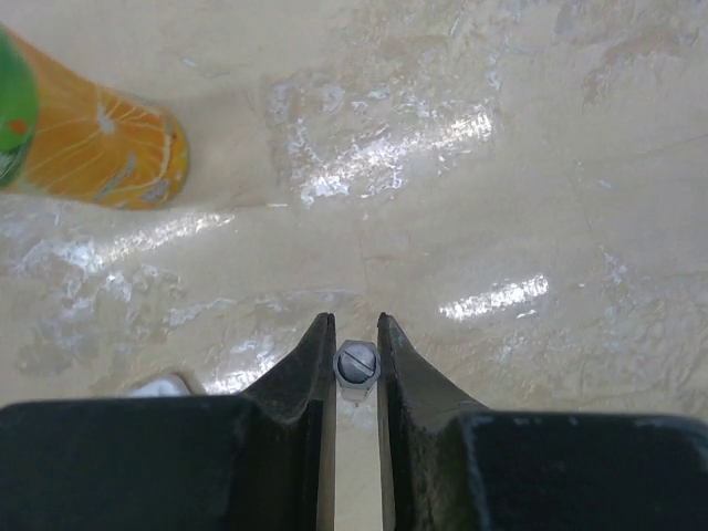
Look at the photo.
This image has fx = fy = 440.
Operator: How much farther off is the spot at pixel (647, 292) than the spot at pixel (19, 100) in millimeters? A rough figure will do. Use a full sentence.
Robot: The spot at pixel (647, 292) is more remote from the camera than the spot at pixel (19, 100) by 127 mm.
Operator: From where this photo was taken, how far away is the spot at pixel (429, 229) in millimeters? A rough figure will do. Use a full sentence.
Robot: The photo places the spot at pixel (429, 229) at a depth of 263 mm.
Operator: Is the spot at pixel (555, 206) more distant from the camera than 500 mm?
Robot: No
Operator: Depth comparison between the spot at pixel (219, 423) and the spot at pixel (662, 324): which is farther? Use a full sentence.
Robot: For the spot at pixel (219, 423) versus the spot at pixel (662, 324), the deeper object is the spot at pixel (662, 324).
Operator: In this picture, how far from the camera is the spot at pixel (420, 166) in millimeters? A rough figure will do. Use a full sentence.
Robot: The distance from the camera to the spot at pixel (420, 166) is 260 mm.
